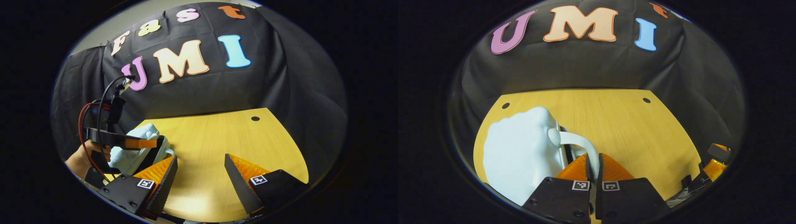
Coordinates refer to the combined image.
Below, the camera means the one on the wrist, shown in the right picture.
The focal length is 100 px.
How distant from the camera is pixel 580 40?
1.077 feet

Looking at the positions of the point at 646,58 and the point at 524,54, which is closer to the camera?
the point at 524,54

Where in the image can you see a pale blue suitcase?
[519, 155]

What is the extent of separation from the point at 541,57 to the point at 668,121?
74.5cm

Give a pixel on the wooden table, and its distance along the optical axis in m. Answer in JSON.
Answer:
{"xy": [616, 124], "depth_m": 0.388}

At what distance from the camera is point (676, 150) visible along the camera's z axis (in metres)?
0.308

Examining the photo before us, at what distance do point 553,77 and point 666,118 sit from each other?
0.662 metres

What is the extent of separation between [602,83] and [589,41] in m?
0.293

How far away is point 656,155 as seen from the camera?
0.961ft

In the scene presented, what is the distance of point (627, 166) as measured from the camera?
0.858ft

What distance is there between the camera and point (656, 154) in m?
0.295

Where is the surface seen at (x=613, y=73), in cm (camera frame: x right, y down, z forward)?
(9.3, -25.7, 52.1)

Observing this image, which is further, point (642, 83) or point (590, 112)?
point (642, 83)

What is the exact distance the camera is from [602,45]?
1.215ft

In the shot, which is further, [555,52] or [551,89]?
[551,89]

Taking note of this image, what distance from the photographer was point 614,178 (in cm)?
7.7

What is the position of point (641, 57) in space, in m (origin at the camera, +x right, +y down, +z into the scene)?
(0.260, -0.379, 0.453)

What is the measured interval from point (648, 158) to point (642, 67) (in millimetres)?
574

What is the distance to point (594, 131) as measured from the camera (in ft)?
1.159
